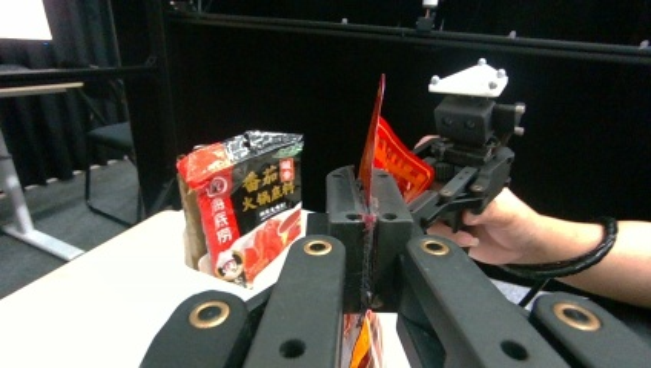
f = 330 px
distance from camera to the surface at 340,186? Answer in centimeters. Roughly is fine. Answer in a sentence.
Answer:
Along the camera's viewing axis, the surface at 340,186 is 11 centimeters out.
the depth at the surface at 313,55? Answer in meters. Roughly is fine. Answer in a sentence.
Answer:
From where the picture was taken, the surface at 313,55 is about 1.11 meters away.
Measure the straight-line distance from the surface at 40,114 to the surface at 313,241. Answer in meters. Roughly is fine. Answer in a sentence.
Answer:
Going straight from the surface at 40,114 to the surface at 313,241 covers 2.49 meters.
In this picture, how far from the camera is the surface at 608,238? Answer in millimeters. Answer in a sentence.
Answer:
Along the camera's viewing axis, the surface at 608,238 is 326 millimeters out.
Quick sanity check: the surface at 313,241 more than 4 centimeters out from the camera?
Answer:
yes
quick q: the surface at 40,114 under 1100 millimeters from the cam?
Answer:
no
